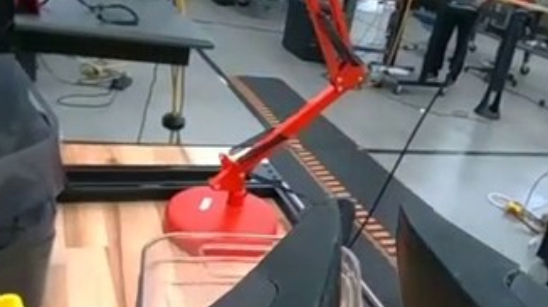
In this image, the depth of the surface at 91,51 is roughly 1.0 metres.
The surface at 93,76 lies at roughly 3.5 metres from the camera.
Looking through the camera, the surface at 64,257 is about 0.6 metres away.
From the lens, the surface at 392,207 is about 2.7 metres away.
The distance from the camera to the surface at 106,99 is 3.2 metres.
